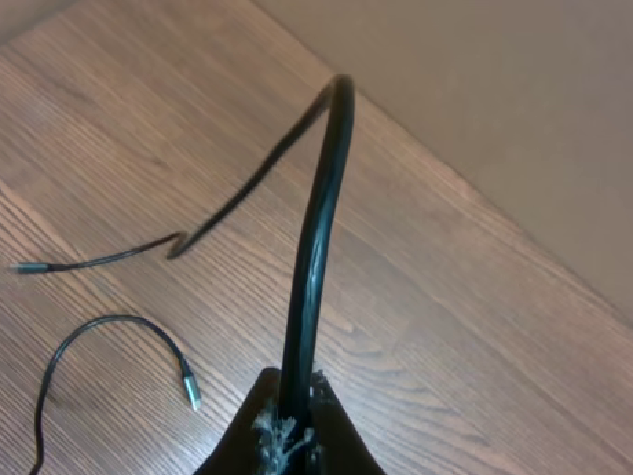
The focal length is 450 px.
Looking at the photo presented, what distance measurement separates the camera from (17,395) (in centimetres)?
35.3

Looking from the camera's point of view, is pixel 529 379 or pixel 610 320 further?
pixel 610 320

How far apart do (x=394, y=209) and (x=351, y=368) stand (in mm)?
192

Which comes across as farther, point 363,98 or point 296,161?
point 363,98

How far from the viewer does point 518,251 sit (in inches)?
22.54

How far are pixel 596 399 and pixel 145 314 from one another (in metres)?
0.515

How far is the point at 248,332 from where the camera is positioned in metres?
0.430

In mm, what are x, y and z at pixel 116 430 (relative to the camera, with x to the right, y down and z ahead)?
(-168, 162, 368)

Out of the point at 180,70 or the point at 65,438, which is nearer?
the point at 65,438

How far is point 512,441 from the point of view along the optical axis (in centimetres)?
47.9

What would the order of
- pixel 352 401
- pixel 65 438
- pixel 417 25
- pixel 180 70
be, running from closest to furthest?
pixel 65 438, pixel 352 401, pixel 417 25, pixel 180 70

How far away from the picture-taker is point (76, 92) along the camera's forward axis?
1.500 ft

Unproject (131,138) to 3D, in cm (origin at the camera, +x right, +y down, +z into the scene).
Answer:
(-19.4, -10.4, 46.0)

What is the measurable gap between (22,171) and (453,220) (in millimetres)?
473

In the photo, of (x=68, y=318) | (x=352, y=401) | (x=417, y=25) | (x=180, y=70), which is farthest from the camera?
(x=180, y=70)

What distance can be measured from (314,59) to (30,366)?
1.527 feet

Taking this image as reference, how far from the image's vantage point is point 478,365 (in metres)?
0.498

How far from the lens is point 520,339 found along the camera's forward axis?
0.528 metres

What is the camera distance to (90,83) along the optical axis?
0.466 m

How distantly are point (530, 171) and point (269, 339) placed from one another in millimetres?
353

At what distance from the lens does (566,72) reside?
42.4cm

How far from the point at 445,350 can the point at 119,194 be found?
14.88 inches

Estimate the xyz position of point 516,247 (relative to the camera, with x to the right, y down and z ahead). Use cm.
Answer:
(25.3, 1.2, 57.5)
